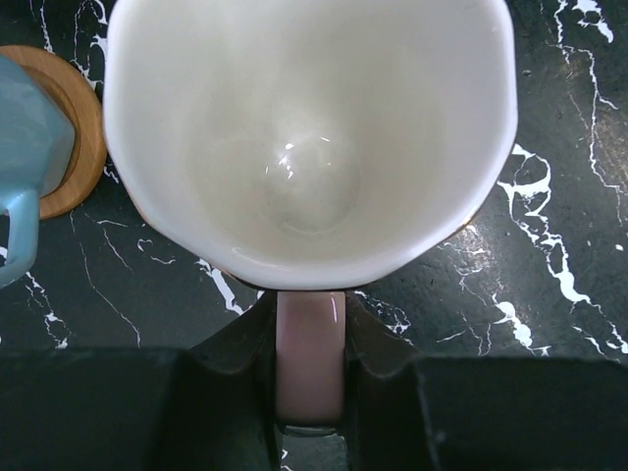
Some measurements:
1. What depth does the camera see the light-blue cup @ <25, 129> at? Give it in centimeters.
The depth is 15.6 cm.
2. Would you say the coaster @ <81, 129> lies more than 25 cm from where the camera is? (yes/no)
No
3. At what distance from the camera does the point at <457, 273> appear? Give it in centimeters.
Around 20.0 cm.
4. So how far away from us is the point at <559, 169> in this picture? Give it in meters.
The point at <559, 169> sits about 0.191 m away.
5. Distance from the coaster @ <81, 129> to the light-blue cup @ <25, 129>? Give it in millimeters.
Straight line: 42 mm.
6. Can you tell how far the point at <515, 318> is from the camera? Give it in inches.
Its depth is about 7.9 in.
